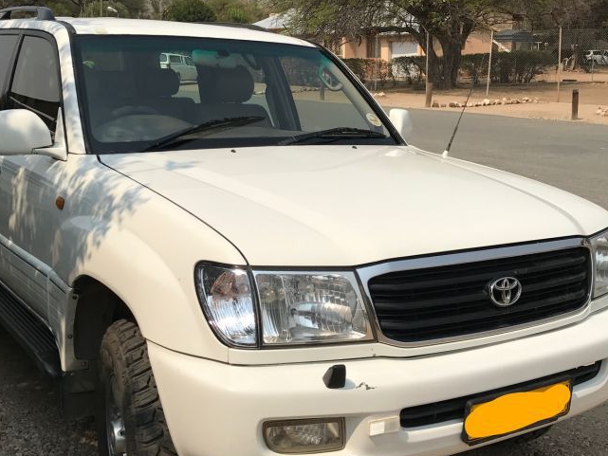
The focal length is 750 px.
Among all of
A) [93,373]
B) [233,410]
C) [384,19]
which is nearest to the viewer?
[233,410]

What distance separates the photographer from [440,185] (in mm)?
2929

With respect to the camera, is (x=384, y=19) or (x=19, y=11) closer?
(x=19, y=11)

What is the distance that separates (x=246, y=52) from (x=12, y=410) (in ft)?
7.14

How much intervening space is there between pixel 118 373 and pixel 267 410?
2.09ft

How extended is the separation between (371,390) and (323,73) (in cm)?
256

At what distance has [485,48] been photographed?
180 ft

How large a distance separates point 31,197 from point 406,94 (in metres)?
32.9

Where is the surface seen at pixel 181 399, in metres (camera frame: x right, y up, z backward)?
(-0.35, -0.49, -2.14)

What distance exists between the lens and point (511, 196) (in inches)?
112

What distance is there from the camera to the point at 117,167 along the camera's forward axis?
291 cm

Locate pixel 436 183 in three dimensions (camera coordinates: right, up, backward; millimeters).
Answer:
(520, 175, -2958)

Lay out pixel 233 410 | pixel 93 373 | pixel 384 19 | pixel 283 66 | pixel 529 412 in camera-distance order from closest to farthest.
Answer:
pixel 233 410 → pixel 529 412 → pixel 93 373 → pixel 283 66 → pixel 384 19

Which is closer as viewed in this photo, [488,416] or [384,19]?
[488,416]

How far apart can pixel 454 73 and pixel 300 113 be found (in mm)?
33247

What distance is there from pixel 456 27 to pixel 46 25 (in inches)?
1260

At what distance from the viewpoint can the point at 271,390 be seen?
81.1 inches

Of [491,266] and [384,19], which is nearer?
[491,266]

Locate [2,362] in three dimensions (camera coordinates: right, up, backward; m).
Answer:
(-1.75, -0.78, -4.32)

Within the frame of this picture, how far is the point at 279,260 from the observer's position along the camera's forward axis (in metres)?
2.17

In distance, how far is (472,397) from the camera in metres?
2.29

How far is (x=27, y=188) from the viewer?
130 inches

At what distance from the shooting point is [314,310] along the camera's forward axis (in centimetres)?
218
